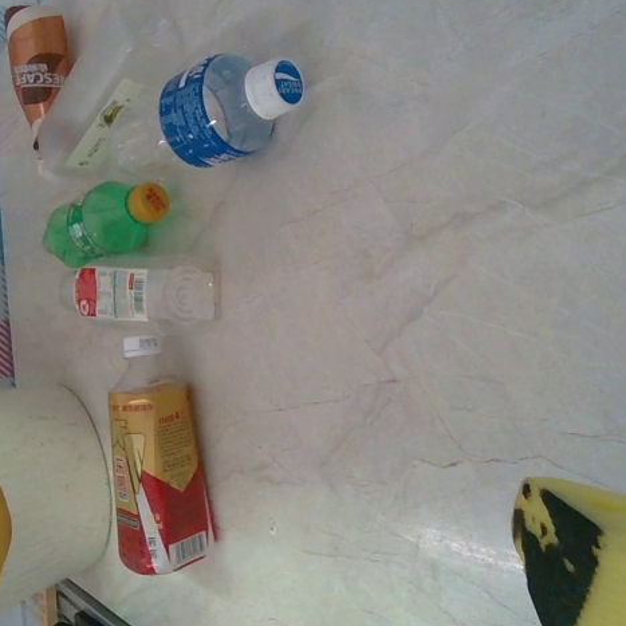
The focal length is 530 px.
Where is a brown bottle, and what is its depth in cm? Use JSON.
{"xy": [36, 66], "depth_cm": 52.4}
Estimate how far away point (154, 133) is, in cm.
43.6
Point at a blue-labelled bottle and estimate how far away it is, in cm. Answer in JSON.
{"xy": [217, 109], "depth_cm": 31.5}
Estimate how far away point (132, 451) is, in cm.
40.2
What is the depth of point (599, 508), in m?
0.077
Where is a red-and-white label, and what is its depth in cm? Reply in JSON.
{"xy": [138, 291], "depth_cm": 37.9}
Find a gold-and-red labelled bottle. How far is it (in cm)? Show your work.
Pixel: (157, 481)
Edge pixels: (140, 356), (171, 571)
Apparent size = sqrt((171 - 140)^2 + (571 - 356)^2) = 217 px
Real size: about 16.4 cm
Distance = focal length * real size / apparent size = 530 * 16.4 / 217 = 40.1 cm
